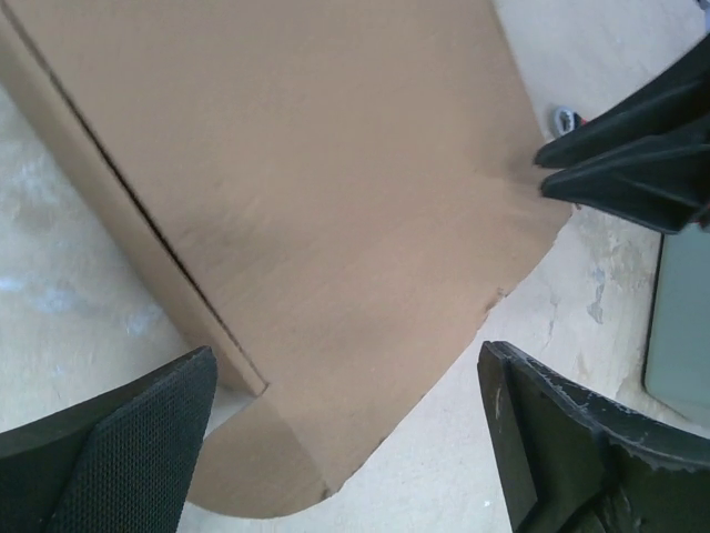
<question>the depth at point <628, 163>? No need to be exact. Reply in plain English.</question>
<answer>The camera sees point <628, 163> at a depth of 0.23 m.</answer>
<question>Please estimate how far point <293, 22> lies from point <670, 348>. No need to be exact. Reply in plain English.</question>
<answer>The Euclidean distance from point <293, 22> to point <670, 348> measures 0.52 m.</answer>
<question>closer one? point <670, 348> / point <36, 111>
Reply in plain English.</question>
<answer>Measured from the camera, the closer of point <670, 348> and point <36, 111> is point <36, 111>.</answer>
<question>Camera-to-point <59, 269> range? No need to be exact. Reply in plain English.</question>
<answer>The range from the camera to point <59, 269> is 0.22 m.</answer>
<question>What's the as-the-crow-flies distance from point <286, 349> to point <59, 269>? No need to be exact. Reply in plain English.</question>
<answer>Taking depth into account, point <286, 349> and point <59, 269> are 0.11 m apart.</answer>
